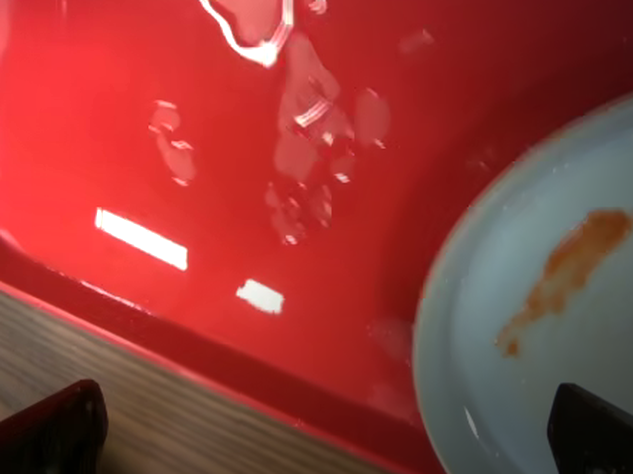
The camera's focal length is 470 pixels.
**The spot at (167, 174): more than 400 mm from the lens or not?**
no

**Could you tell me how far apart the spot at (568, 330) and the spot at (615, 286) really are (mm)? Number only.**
22

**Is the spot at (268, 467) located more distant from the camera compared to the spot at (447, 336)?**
yes

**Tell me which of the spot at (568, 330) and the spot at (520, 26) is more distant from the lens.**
spot at (568, 330)

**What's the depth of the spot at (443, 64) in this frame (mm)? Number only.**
149

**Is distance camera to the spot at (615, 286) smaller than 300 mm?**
yes

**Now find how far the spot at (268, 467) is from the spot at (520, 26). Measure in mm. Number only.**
225

